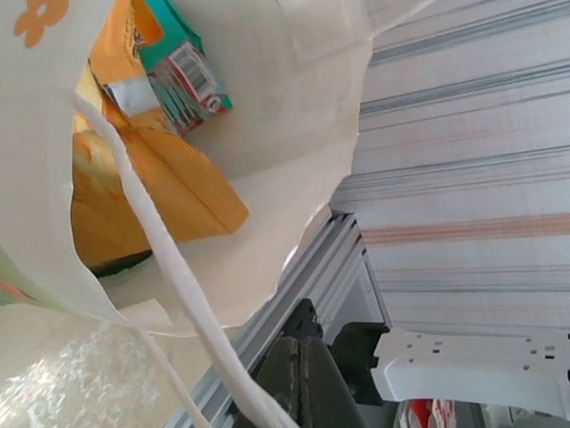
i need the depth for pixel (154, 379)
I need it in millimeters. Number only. 468
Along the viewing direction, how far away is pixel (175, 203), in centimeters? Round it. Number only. 28
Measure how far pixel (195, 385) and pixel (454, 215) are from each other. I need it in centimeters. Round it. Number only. 48
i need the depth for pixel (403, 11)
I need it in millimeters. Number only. 649
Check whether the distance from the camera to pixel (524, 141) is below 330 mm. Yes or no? No
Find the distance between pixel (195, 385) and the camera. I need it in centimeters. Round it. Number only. 52
